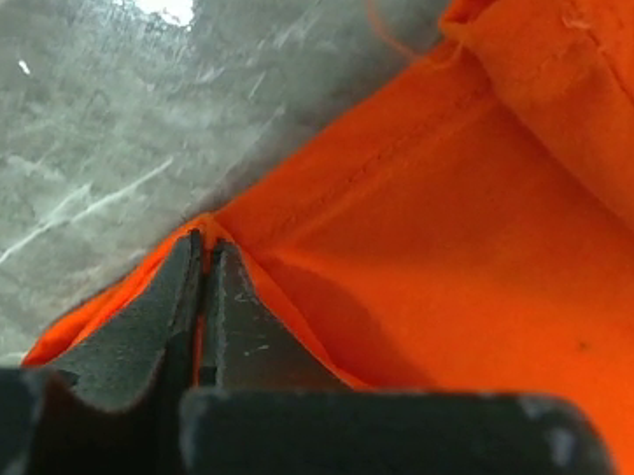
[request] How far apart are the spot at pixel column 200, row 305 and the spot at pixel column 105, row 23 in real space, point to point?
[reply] 6 cm
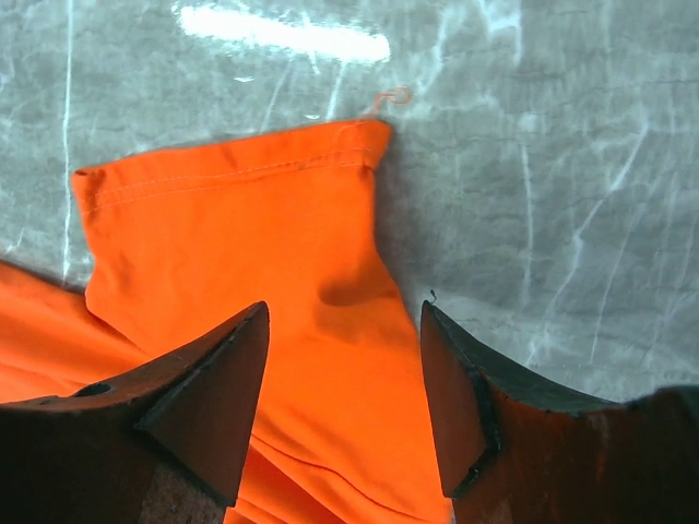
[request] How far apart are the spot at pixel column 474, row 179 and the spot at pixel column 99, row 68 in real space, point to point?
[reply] 16 cm
